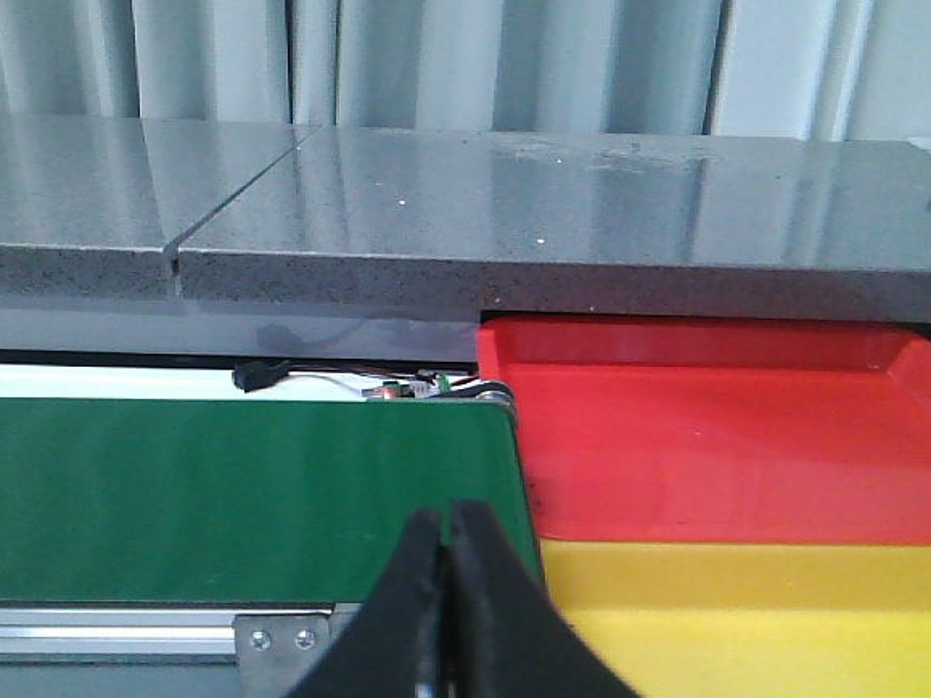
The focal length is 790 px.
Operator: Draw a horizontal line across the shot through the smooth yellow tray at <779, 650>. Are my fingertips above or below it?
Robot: Above
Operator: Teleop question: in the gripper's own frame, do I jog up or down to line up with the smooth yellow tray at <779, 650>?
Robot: Down
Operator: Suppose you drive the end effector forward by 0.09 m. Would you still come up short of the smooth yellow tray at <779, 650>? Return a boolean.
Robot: True
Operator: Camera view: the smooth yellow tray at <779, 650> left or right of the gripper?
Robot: Right
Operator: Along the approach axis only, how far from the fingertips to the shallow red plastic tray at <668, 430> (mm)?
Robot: Around 374 mm
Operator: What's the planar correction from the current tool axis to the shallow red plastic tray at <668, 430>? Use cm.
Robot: 14.4 cm to the right and 16.1 cm down
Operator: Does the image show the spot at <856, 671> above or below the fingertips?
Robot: Below
